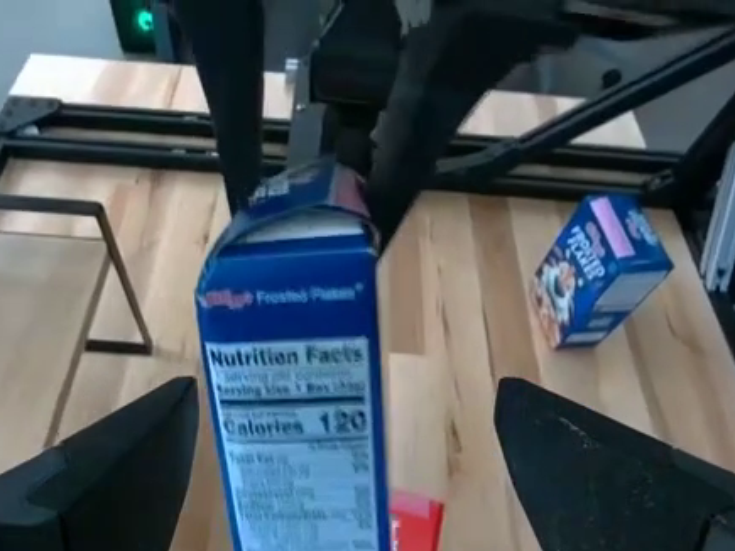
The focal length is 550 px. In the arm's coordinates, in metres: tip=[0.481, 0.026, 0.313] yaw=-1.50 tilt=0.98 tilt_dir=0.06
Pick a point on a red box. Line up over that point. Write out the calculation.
Red box: at (414, 509)
Spot straight below the gripper: (346, 443)
Offset right in the picture: about 0.052 m
Offset up in the picture: about 0.035 m (as if seen from straight overhead; perspective puts the point's pixel below the landing spot)
Picture right, in the arm's axes = (cos(yaw), sin(yaw)) = (cos(-1.50), sin(-1.50)) = (0.071, -0.997)
Picture up, in the arm's axes = (-sin(yaw), cos(yaw)) = (0.997, 0.071)
Move = offset right * picture right + offset up * picture up = 0.052 * (0.071, -0.997) + 0.035 * (0.997, 0.071) = (0.039, -0.049) m
Target = tip + move = (0.481, 0.026) + (0.039, -0.049) = (0.520, -0.023) m
Distance to move = sqrt(0.039^2 + (-0.049)^2) = 0.063 m
Lined up to begin with (within 0.02 m)? 0.063 >= 0.02, so no
